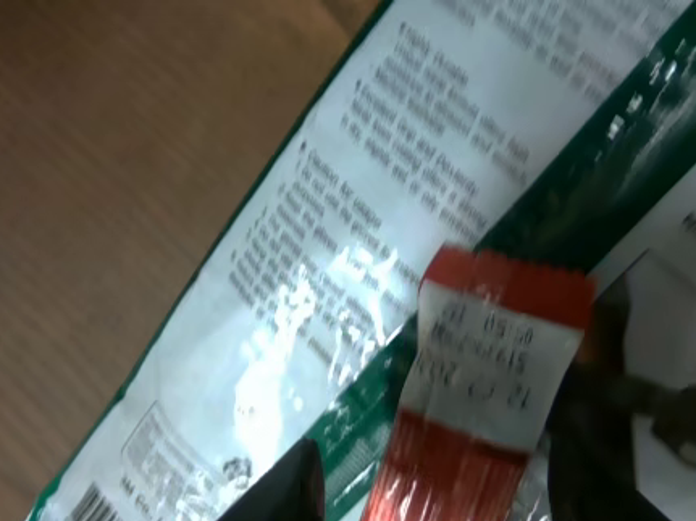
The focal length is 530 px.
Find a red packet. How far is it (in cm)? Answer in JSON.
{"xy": [503, 307], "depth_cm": 9.0}
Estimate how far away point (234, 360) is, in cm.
13.0
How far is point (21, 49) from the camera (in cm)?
17.2
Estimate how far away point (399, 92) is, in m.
0.111
